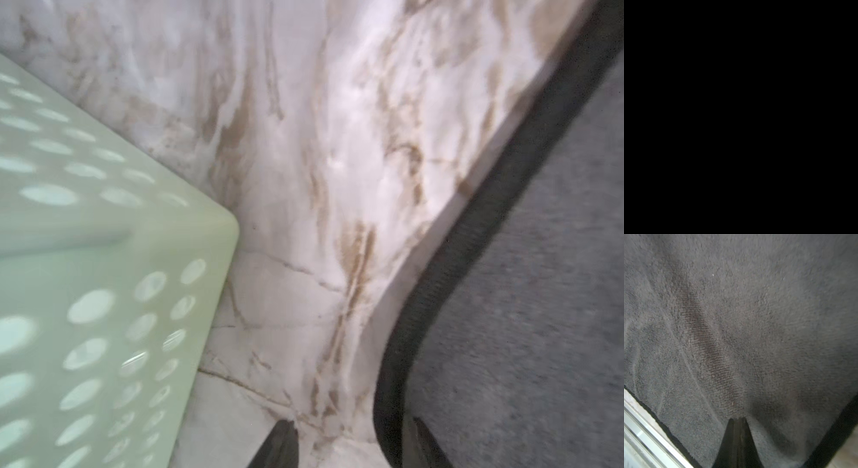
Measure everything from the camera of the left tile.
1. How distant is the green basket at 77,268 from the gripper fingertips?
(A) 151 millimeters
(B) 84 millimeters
B
